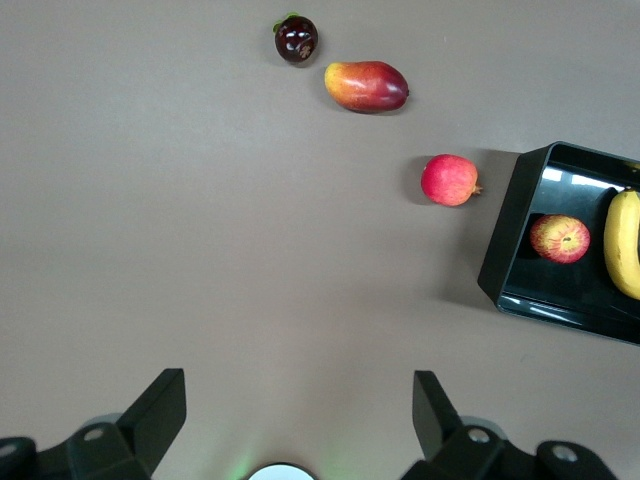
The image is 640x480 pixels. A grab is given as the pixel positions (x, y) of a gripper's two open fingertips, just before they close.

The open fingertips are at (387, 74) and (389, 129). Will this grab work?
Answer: No

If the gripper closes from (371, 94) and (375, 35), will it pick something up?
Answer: No

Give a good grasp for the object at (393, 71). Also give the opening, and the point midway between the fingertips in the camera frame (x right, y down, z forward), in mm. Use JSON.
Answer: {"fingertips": [[365, 118], [367, 57]], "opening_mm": 85, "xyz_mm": [62, -226, 560]}

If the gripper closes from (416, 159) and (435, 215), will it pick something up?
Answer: No

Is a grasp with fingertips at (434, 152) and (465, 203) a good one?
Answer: Yes

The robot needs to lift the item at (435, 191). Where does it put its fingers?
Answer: [[445, 210], [452, 148]]

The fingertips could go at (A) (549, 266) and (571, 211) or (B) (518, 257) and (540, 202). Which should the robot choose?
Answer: A

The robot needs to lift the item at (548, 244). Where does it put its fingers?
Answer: [[544, 265], [566, 208]]

